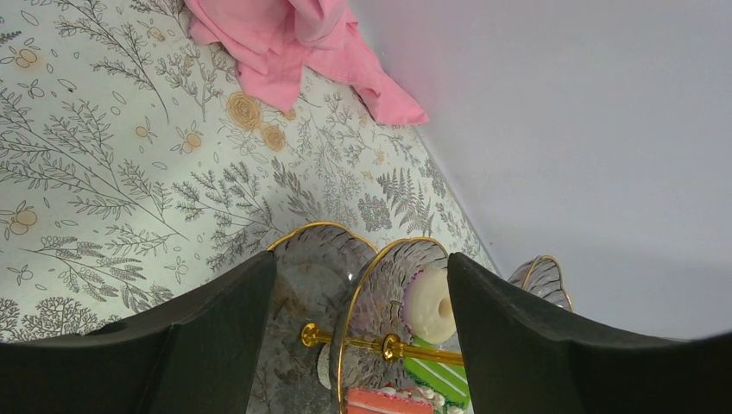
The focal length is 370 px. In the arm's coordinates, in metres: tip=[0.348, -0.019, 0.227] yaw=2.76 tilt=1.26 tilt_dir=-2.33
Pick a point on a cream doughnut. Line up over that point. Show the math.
Cream doughnut: at (428, 305)
Going straight down, the gripper lands at: (151, 272)
Gap right in the picture ≈ 0.176 m
Gap up in the picture ≈ -0.025 m
Picture right, in the arm's axes = (cos(yaw), sin(yaw)) = (cos(2.76), sin(2.76)) = (-0.928, 0.372)
Picture up, in the arm's axes = (-sin(yaw), cos(yaw)) = (-0.372, -0.928)
Move = gap right * picture right + gap up * picture up = 0.176 * (-0.928, 0.372) + (-0.025) * (-0.372, -0.928) = (-0.154, 0.089) m
Target = tip + move = (0.348, -0.019) + (-0.154, 0.089) = (0.194, 0.070) m
Length of the move = sqrt((-0.154)^2 + 0.089^2) = 0.178 m
Lined up already (within 0.02 m)? 0.178 >= 0.02, so no
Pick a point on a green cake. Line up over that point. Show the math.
Green cake: at (438, 375)
Going straight down, the gripper lands at: (151, 272)
Gap right in the picture ≈ 0.187 m
Gap up in the picture ≈ -0.084 m
Picture right, in the arm's axes = (cos(yaw), sin(yaw)) = (cos(2.76), sin(2.76)) = (-0.928, 0.372)
Picture up, in the arm's axes = (-sin(yaw), cos(yaw)) = (-0.372, -0.928)
Move = gap right * picture right + gap up * picture up = 0.187 * (-0.928, 0.372) + (-0.084) * (-0.372, -0.928) = (-0.142, 0.148) m
Target = tip + move = (0.348, -0.019) + (-0.142, 0.148) = (0.206, 0.129) m
Length of the move = sqrt((-0.142)^2 + 0.148^2) = 0.205 m
Lined up already (within 0.02 m)? 0.205 >= 0.02, so no
